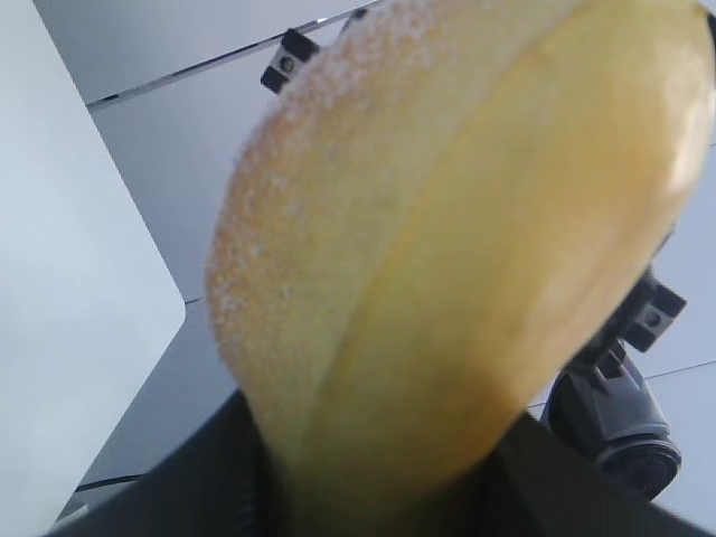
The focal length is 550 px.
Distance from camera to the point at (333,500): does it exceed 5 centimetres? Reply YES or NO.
YES

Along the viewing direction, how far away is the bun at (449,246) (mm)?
69 millimetres

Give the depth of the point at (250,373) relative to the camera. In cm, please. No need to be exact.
8 centimetres

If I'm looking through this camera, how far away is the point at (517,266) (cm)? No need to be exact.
7 centimetres

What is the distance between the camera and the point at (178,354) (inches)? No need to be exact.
42 inches

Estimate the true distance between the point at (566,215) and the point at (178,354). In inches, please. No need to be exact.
43 inches

